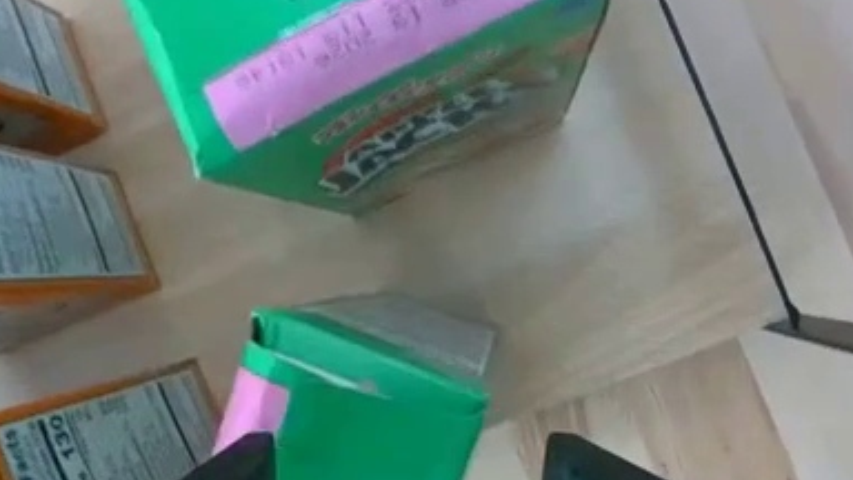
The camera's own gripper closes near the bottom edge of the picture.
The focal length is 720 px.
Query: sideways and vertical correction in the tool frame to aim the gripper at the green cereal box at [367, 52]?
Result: Move the gripper 0.007 m to the left and 0.059 m up.
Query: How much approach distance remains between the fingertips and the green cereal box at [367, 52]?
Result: Looks like 0.018 m.
